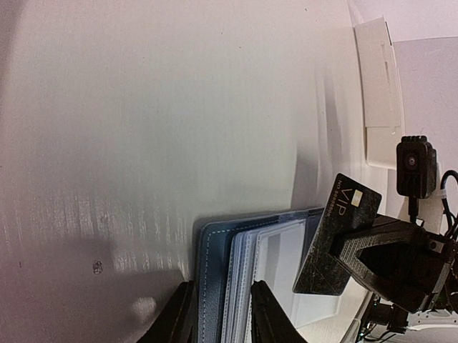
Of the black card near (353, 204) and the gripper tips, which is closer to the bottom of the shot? the gripper tips
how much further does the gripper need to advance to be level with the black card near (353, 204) 6.6 centimeters
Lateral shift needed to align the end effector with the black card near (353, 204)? 9.2 centimeters right
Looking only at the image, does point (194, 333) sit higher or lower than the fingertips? lower
